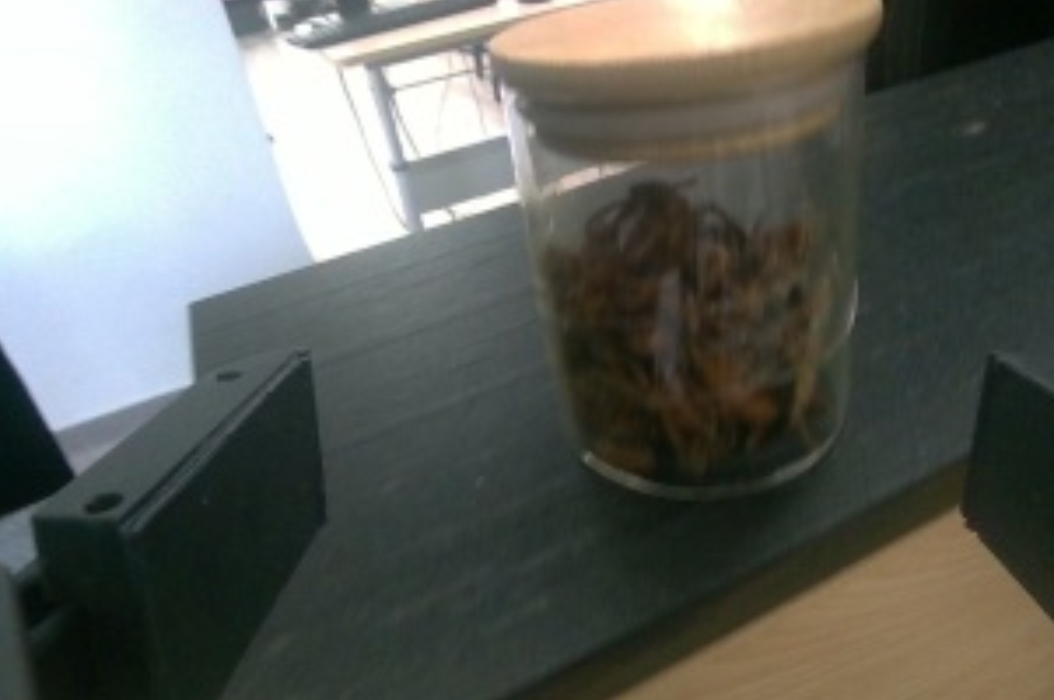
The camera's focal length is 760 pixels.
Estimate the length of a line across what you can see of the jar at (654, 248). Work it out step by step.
Actual span ≈ 5.9 cm
Edge pixels: (532, 266), (851, 221)
Span in the image = sqrt((851 - 532)^2 + (266 - 221)^2) = 322 px
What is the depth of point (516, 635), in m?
0.131
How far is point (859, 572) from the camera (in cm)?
39.2
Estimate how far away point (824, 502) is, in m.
0.147
